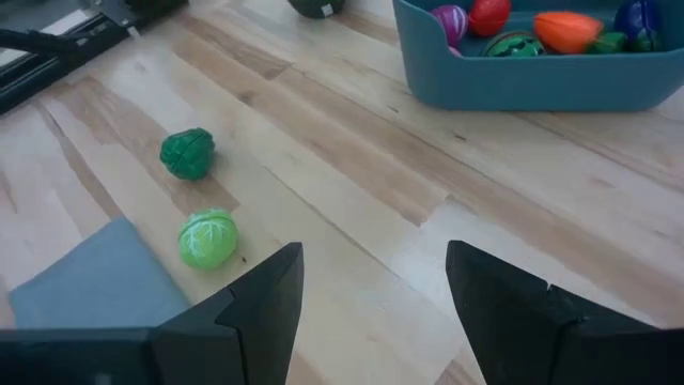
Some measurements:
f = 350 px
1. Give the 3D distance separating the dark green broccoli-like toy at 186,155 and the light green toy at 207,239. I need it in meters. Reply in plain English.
Roughly 0.103 meters.
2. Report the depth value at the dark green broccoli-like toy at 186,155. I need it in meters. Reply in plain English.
0.335 meters or so.
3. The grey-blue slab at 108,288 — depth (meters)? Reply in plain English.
It's roughly 0.296 meters from the lens.
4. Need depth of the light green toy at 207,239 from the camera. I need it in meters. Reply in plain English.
0.278 meters.
